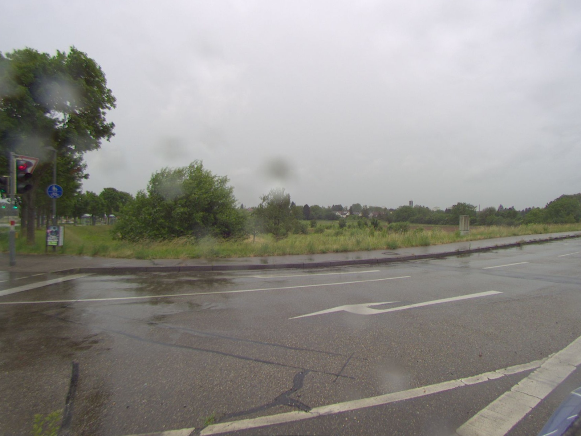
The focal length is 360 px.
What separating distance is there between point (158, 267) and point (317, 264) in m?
5.14

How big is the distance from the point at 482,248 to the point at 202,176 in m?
18.2

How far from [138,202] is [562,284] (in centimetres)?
2173

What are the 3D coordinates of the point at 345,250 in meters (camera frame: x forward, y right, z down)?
(15.14, 2.33, 1.29)

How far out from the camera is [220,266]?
37.7 ft

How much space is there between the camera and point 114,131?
1945cm

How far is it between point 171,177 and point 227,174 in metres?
3.67

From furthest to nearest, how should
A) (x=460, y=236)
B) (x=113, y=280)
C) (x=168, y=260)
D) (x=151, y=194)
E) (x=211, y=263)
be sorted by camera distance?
(x=151, y=194), (x=460, y=236), (x=168, y=260), (x=211, y=263), (x=113, y=280)

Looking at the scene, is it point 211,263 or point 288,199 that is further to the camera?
point 288,199

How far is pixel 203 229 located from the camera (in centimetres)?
2140

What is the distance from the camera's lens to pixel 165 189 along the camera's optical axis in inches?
866

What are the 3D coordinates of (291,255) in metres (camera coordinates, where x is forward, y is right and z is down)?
(13.84, 0.05, 1.37)

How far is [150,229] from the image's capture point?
2108 centimetres

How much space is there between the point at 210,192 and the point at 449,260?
14218mm

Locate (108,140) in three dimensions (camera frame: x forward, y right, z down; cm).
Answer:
(1973, -993, -406)

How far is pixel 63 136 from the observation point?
16.4 meters

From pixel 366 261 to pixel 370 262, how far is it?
0.17 meters

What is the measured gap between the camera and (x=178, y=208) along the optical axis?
2027 cm

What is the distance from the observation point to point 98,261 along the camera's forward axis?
40.6 feet

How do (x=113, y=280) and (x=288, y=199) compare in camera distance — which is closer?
(x=113, y=280)

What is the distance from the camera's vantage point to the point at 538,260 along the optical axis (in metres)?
12.8

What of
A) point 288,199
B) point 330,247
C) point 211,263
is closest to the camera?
point 211,263

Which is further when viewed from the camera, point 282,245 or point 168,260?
point 282,245
